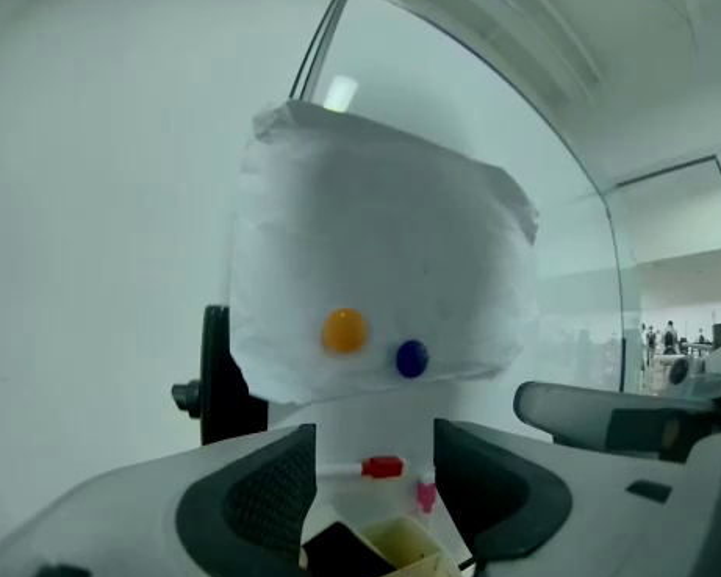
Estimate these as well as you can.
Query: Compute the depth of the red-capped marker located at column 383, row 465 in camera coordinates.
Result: 148 millimeters
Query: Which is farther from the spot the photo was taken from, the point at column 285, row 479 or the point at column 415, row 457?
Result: the point at column 415, row 457
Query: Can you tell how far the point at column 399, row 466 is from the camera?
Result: 152 millimeters
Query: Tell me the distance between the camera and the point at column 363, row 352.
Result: 163 millimeters
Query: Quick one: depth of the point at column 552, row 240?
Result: 333 millimeters
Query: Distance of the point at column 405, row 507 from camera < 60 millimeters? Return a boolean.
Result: false
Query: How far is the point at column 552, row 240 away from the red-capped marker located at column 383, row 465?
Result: 421 millimeters
